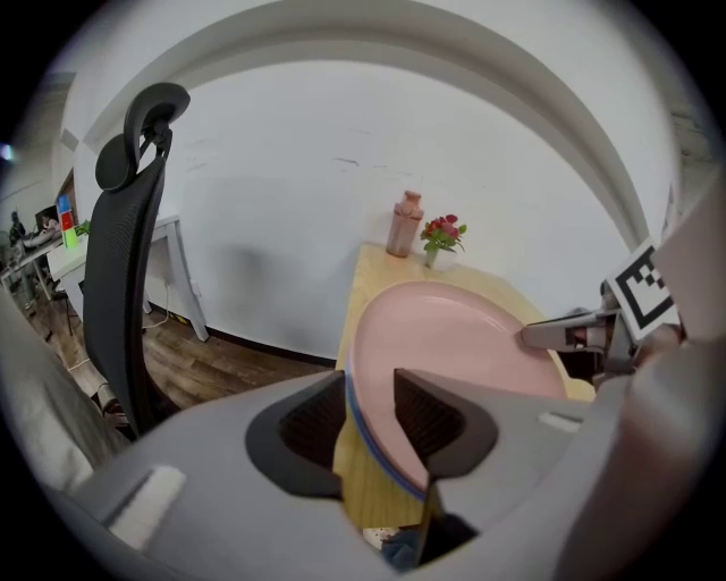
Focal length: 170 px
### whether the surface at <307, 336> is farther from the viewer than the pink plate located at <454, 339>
yes

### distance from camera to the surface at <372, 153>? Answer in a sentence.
The surface at <372, 153> has a depth from the camera of 43 cm.

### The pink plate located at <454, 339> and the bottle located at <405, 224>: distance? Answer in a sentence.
Taking depth into account, the pink plate located at <454, 339> and the bottle located at <405, 224> are 34 cm apart.

